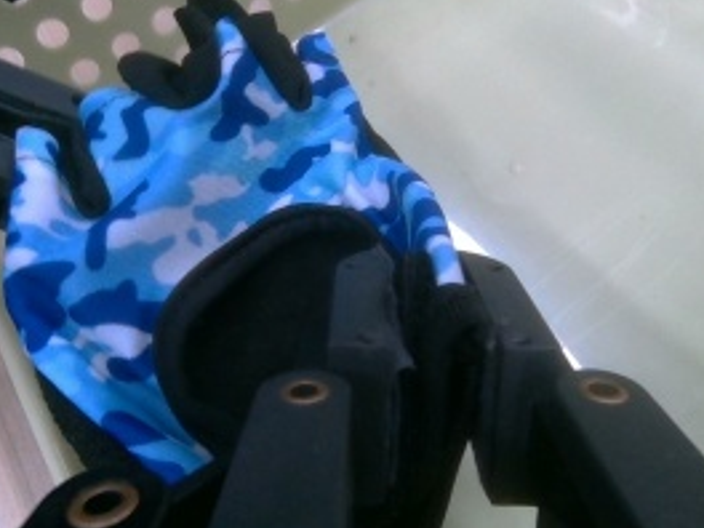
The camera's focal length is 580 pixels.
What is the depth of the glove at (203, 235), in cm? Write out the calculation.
True size ~ 6.6 cm
Edges: (29, 351), (364, 128)
Size in pixels = sqrt((364 - 29)**2 + (351 - 128)**2) = 402 px
Depth = focal length * true size / size in pixels = 580 * 6.6 / 402 = 9.5 cm
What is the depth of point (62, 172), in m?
0.092
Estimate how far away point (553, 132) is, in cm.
18.7
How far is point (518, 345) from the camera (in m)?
0.073
